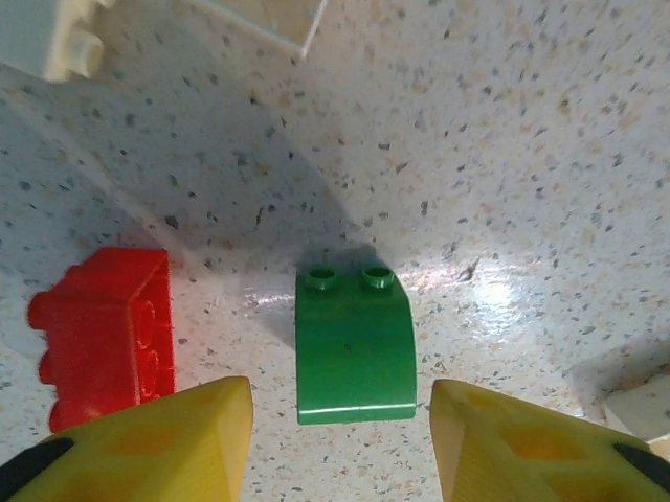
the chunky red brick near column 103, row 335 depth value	93 mm
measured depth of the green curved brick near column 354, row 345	108 mm
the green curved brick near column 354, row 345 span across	32 mm
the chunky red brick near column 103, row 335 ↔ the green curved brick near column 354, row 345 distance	61 mm
